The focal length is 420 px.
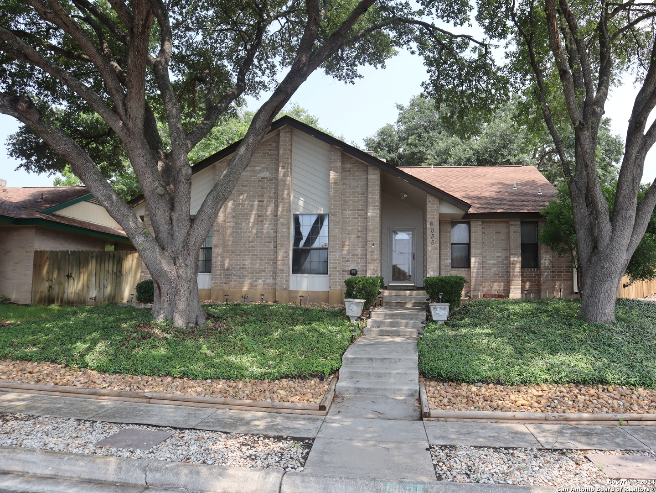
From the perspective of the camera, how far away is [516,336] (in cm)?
855

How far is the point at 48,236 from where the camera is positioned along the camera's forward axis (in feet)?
50.3

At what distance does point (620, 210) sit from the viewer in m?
8.75

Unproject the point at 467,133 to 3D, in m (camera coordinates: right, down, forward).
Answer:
(4.58, -3.71, 13.91)

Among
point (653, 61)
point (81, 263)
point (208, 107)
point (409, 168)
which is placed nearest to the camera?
point (653, 61)

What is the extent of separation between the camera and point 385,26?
1184 centimetres

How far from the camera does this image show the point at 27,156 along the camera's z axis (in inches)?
564

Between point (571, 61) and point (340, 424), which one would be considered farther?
point (571, 61)

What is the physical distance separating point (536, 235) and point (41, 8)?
575 inches

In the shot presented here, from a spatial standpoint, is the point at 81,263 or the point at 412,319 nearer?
the point at 412,319

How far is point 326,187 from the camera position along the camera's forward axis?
1343cm

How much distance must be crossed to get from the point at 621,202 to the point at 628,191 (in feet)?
0.89

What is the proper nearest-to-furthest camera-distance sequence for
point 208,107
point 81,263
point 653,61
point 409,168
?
1. point 653,61
2. point 208,107
3. point 81,263
4. point 409,168

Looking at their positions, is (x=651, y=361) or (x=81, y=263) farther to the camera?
(x=81, y=263)

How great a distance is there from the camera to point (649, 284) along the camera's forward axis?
1588 centimetres

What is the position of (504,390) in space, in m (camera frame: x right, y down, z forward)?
(2.74, 2.24, 6.55)

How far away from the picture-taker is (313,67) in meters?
9.99

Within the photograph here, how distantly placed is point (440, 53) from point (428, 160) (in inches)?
722

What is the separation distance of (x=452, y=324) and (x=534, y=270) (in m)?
5.95

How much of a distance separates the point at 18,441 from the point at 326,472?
3618mm

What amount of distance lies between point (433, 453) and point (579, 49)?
904cm

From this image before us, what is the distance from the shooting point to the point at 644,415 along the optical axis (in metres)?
5.70

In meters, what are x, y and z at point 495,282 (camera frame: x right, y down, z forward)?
(5.69, 1.22, 14.36)
